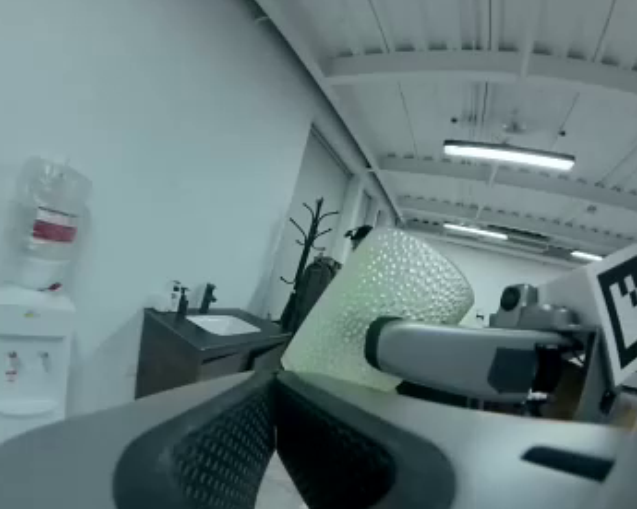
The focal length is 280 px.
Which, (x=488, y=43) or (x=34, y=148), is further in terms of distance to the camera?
(x=488, y=43)

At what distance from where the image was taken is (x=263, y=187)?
199.1 cm

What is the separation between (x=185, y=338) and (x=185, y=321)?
23.4 cm

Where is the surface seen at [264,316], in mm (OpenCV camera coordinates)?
(-466, 555, 2414)

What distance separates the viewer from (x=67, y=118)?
756 millimetres

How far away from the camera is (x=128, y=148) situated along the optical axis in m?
1.032

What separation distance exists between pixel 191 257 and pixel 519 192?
4121 millimetres

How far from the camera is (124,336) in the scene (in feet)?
3.965

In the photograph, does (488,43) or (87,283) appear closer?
(87,283)

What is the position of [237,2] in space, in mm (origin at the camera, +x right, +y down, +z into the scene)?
(-453, -1603, 1332)

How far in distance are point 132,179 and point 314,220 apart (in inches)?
56.11

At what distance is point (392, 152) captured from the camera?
357.3 cm

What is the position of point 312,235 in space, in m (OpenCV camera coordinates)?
(-0.042, -0.156, 2.234)

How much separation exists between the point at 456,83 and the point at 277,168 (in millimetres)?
1658

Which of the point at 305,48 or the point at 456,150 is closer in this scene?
the point at 305,48

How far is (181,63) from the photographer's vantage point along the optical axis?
1152mm

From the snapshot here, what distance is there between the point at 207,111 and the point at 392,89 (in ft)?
5.764

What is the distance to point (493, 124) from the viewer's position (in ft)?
7.817

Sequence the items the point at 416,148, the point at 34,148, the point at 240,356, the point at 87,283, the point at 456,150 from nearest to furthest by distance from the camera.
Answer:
the point at 34,148
the point at 87,283
the point at 240,356
the point at 456,150
the point at 416,148

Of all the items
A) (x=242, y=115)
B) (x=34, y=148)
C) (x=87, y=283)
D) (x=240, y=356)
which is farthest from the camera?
(x=242, y=115)

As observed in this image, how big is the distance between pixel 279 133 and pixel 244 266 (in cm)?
106.5

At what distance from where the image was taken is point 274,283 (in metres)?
2.435

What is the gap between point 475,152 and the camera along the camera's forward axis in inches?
90.94
